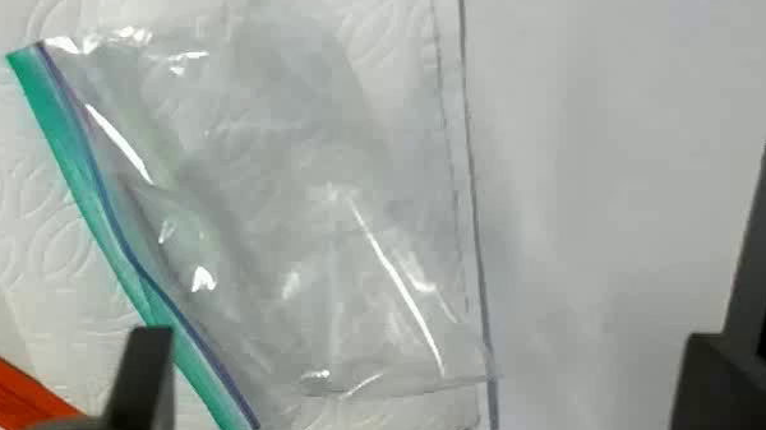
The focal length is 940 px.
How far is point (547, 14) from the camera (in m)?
0.330
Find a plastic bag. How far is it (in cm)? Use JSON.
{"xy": [231, 167], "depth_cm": 34.3}
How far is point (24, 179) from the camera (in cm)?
33.7
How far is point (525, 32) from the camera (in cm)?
33.2
